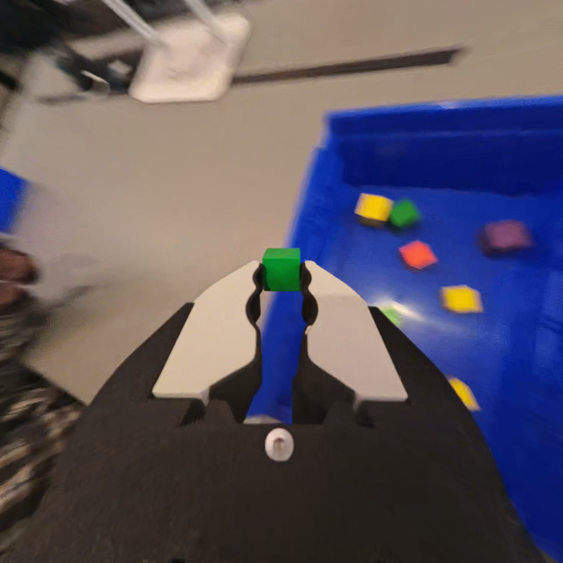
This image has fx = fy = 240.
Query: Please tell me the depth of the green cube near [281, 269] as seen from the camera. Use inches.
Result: 5 in.
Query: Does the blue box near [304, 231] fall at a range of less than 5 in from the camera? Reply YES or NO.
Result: NO.
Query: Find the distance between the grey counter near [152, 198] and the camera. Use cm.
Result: 42 cm.
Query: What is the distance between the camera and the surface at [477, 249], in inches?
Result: 9 in.
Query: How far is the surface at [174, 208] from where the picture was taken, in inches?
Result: 16 in.
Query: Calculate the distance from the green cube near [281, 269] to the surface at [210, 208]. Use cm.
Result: 29 cm.
